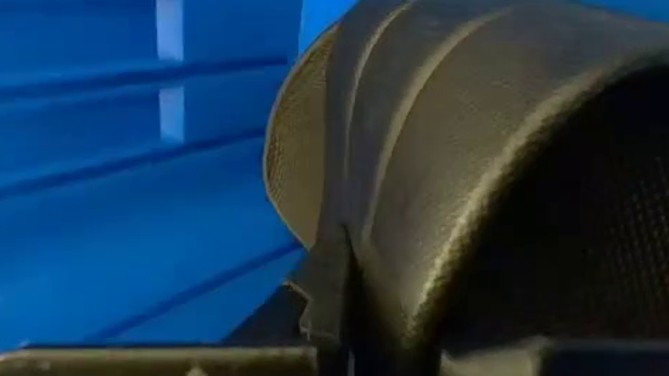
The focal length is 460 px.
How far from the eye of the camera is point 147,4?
13.9cm

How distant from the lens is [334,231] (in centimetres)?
10.3

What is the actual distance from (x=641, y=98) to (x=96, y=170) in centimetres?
15.6

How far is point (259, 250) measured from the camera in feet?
0.60

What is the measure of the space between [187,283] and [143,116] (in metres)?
0.06

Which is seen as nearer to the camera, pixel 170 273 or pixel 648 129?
pixel 648 129

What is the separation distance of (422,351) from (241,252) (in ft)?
0.41

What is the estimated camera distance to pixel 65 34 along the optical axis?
0.418 feet

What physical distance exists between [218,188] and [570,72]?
0.15m

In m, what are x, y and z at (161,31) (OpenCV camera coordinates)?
(-0.057, -0.052, 0.146)

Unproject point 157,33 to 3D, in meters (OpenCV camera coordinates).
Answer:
(-0.058, -0.051, 0.145)

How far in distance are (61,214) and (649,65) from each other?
0.16 metres

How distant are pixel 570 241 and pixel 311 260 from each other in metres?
0.06

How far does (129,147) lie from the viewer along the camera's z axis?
15.7cm

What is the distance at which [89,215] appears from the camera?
157 millimetres

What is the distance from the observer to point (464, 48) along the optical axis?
0.08 metres

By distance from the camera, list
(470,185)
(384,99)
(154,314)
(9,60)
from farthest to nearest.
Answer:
(154,314) → (9,60) → (384,99) → (470,185)

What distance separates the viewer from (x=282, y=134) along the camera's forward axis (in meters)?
0.16

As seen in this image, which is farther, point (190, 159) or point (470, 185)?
point (190, 159)

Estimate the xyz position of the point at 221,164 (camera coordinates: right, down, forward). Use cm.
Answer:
(-4.6, -1.0, 18.5)

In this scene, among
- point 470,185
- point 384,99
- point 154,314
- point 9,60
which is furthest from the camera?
point 154,314

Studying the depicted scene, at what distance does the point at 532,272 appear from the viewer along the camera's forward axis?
11.0cm

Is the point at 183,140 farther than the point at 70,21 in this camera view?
Yes
